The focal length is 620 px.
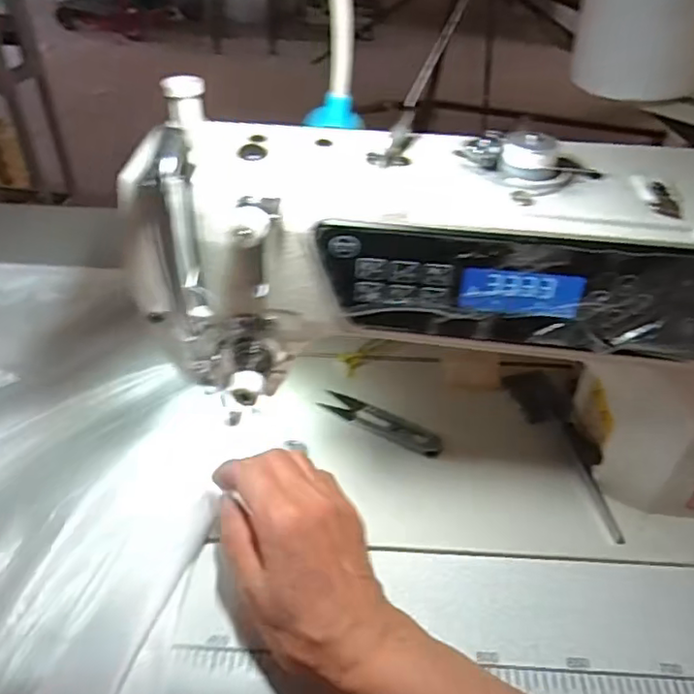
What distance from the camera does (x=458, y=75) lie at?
201.6 centimetres

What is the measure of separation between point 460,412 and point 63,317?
1.085 ft

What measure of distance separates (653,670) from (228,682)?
0.23 meters

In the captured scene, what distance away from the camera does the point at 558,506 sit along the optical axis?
41.6 cm

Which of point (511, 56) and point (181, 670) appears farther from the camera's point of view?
point (511, 56)

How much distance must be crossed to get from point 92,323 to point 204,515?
0.22 meters

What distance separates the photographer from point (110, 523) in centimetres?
38.2

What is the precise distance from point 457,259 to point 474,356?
0.697 ft

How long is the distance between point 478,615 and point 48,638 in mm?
241

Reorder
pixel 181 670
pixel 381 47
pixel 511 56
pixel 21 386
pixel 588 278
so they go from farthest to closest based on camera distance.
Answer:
pixel 381 47
pixel 511 56
pixel 21 386
pixel 181 670
pixel 588 278

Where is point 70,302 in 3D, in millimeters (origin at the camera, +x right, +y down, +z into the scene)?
(-231, -37, 516)

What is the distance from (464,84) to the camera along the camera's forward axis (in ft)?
6.62

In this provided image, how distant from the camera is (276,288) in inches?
12.44

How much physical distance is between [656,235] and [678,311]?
0.04m

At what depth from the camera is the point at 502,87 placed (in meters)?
1.90

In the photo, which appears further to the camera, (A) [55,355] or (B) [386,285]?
(A) [55,355]

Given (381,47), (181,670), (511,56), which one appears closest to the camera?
(181,670)

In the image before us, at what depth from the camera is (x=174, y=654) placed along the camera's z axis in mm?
336

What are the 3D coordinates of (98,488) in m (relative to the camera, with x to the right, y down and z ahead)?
(-0.159, 0.090, 0.394)

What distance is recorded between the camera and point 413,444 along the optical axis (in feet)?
1.46

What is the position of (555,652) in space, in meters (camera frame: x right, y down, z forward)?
(0.117, 0.171, 0.344)

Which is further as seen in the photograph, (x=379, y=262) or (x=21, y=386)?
(x=21, y=386)

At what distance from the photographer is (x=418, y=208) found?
0.927ft
